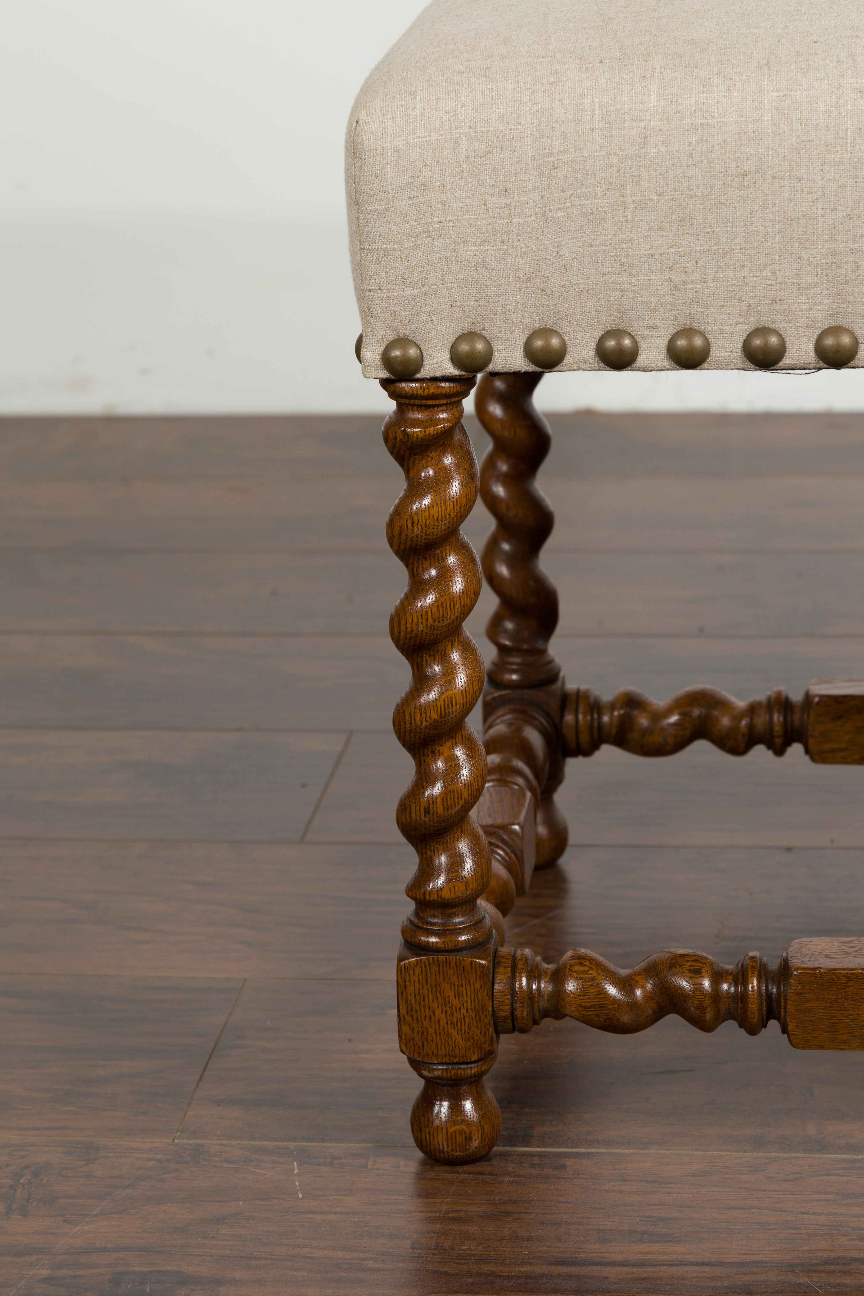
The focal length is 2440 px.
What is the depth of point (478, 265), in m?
1.011
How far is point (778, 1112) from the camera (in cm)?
115.3
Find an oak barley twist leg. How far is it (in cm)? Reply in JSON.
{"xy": [441, 780], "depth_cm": 107.6}
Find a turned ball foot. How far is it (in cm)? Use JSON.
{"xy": [455, 1117], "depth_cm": 111.7}
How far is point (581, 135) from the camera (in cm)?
98.9
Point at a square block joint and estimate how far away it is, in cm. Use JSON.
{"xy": [446, 1005], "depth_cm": 110.3}
